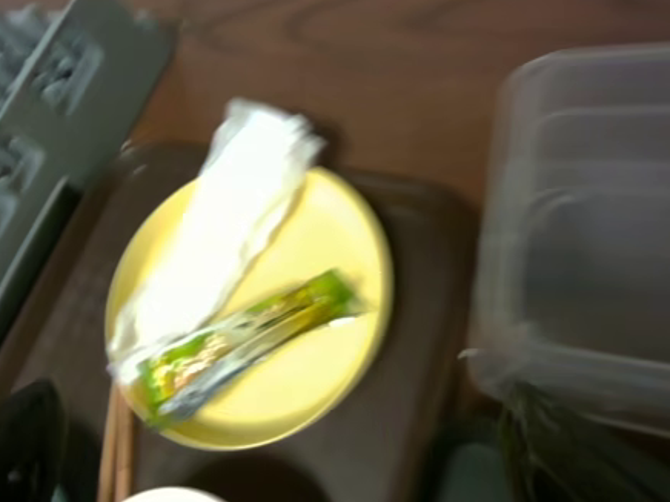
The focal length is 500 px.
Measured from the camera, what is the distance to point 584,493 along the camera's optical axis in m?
0.073

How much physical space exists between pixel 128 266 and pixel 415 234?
0.633 ft

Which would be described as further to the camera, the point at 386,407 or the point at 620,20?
the point at 620,20

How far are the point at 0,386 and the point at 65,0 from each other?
42.8 cm

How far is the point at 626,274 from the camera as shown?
0.271m

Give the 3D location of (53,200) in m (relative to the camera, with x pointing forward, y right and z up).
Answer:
(0.359, -0.217, 0.039)

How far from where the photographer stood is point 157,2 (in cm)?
47.9

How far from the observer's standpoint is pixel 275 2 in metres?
0.431

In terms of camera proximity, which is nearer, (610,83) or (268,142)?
(610,83)

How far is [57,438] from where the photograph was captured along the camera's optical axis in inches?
3.56

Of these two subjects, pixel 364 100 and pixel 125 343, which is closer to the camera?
pixel 125 343

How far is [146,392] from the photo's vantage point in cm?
28.6

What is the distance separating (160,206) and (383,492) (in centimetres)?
22.8

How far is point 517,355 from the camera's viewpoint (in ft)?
0.587

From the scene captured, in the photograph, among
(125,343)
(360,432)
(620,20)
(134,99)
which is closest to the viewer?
(360,432)

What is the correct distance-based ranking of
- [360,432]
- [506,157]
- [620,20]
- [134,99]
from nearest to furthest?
[506,157]
[360,432]
[620,20]
[134,99]

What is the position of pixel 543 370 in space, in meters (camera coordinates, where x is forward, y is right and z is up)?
(0.179, 0.070, -0.041)

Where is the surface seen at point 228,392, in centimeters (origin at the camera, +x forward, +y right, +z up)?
(29.8, -6.5, -8.6)

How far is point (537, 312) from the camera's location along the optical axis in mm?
272

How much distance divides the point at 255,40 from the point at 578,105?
0.282 metres

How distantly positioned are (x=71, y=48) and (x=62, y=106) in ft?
0.145

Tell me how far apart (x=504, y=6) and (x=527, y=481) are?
0.360 metres

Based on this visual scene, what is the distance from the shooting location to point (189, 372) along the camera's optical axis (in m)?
0.282
